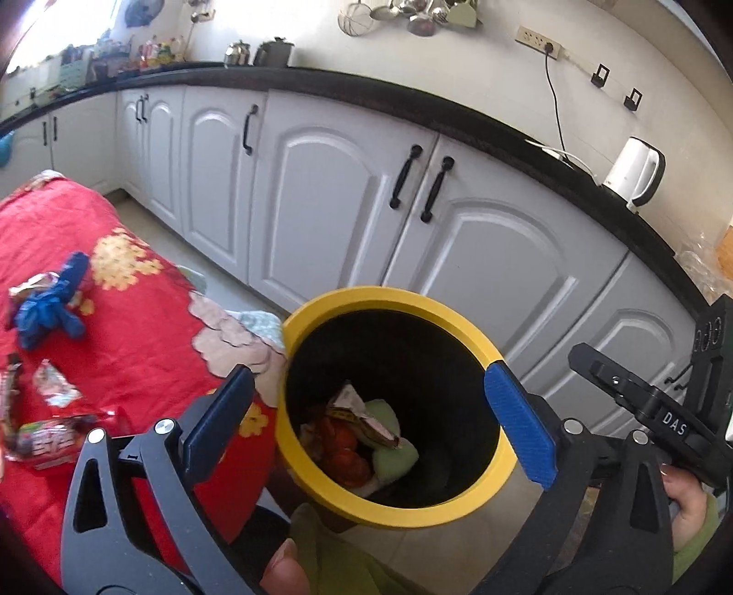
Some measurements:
Q1. I'd like the distance from the camera to the point at (207, 226). Measure in metres.
A1. The point at (207, 226) sits 0.826 metres from the camera.

Q2. I'd like the distance from the camera to the point at (474, 376). Measure in metres.
A2. The point at (474, 376) sits 0.330 metres from the camera.

Q3. I'd like the distance from the camera to the point at (385, 244). Measure in metres.
A3. The point at (385, 244) sits 0.564 metres from the camera.

Q4. I'd like the distance from the camera to the point at (408, 207). Measure in metres.
A4. The point at (408, 207) sits 0.500 metres from the camera.

Q5. I'd like the distance from the camera to the point at (205, 349). Measure in metres.
A5. The point at (205, 349) sits 0.164 metres from the camera.

Q6. I'd like the distance from the camera to the point at (258, 180). Measure in metres.
A6. The point at (258, 180) sits 0.629 metres from the camera.

